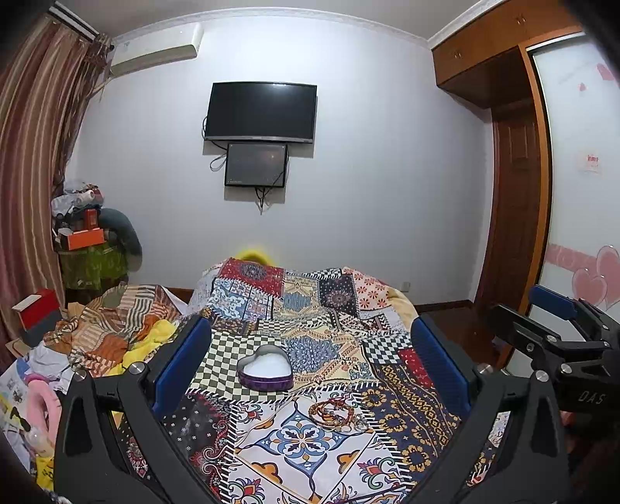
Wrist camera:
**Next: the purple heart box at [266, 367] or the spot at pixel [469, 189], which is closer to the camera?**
the purple heart box at [266, 367]

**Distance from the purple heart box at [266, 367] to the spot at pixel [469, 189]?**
about 2.18 m

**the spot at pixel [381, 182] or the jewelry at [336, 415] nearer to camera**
the jewelry at [336, 415]

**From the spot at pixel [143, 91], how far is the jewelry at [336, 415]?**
about 2.20 m

